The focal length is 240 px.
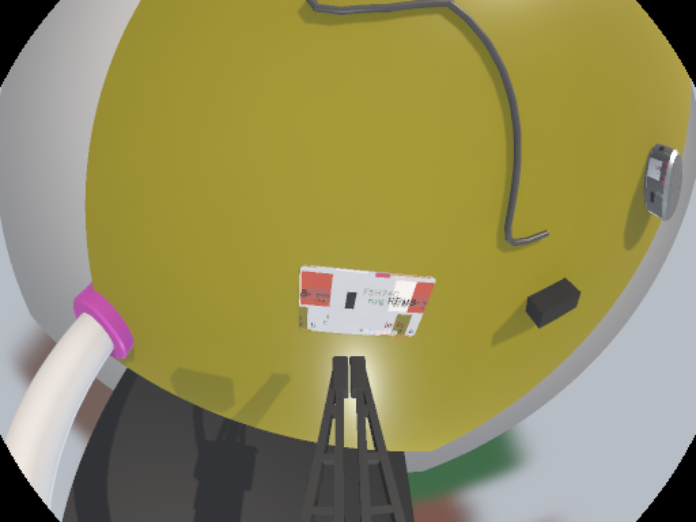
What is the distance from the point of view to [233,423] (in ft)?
1.06

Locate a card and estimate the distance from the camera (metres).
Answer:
[362,301], 0.155 metres

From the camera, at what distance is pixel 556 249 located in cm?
14.1

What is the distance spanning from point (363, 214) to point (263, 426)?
312mm

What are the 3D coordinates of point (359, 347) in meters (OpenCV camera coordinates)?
(0.009, 0.067, 0.179)

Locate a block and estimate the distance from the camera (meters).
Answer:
(552, 302), 0.145 meters

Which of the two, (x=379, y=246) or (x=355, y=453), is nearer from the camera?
(x=379, y=246)

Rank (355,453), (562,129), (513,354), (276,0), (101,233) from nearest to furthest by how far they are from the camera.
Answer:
(276,0) < (562,129) < (101,233) < (513,354) < (355,453)

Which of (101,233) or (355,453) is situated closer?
(101,233)

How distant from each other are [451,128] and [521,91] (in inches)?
2.24

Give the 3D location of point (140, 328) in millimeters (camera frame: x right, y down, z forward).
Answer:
(-207, 67, 172)

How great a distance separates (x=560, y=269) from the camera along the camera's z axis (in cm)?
15.1

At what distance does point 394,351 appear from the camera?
0.18 meters

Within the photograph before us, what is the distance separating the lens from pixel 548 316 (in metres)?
0.14

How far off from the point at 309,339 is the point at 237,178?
12.2 centimetres

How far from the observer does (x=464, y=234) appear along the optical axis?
135 mm

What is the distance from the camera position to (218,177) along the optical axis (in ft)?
0.37

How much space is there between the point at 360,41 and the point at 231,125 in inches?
3.05

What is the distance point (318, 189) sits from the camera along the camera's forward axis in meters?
0.12
